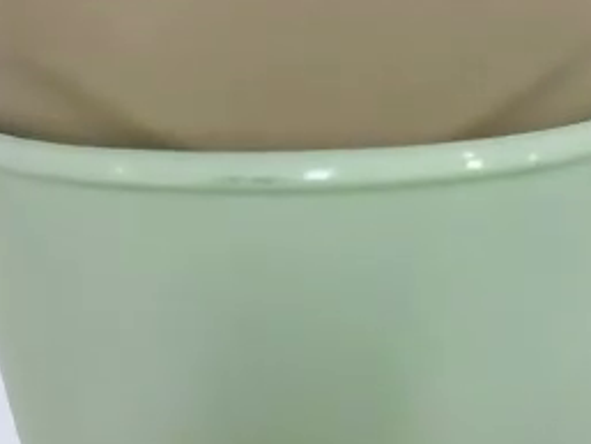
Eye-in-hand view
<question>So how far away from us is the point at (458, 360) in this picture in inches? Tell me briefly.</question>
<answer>The depth is 3 inches.</answer>
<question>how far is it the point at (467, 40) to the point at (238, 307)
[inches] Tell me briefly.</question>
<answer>1 inch</answer>
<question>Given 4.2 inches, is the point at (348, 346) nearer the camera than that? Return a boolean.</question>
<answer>true</answer>
